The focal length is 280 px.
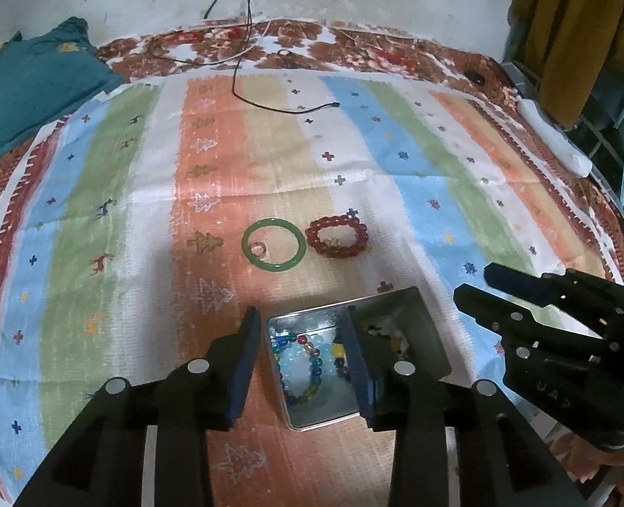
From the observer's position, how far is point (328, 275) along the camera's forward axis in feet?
1.03

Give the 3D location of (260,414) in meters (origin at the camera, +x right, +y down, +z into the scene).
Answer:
(-0.044, 0.143, 0.217)

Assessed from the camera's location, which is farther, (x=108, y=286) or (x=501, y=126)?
(x=501, y=126)

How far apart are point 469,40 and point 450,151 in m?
0.90

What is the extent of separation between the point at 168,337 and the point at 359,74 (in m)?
0.76

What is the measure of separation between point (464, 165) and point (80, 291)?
0.66 m

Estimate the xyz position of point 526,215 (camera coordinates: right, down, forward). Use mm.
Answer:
(442, -74, 452)

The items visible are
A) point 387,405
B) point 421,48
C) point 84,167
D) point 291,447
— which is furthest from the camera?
point 421,48

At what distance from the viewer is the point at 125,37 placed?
57.1 centimetres

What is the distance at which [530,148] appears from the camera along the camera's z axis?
66.4 cm

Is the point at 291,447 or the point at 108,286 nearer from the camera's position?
the point at 291,447

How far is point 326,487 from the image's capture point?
0.18m

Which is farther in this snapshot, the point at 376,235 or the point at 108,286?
the point at 376,235

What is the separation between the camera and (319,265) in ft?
1.04

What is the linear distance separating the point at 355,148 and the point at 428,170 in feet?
0.43

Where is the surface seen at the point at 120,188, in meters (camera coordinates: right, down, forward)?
(-0.268, -0.090, 0.322)

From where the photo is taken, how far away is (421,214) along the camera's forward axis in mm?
384

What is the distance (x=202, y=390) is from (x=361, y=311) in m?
0.20

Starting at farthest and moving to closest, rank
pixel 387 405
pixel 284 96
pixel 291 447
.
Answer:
pixel 284 96 → pixel 291 447 → pixel 387 405

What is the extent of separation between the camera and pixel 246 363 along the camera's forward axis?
8.8 cm

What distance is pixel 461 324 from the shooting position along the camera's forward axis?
29.4 centimetres

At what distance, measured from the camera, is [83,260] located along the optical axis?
262 mm

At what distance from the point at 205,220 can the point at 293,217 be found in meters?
0.11
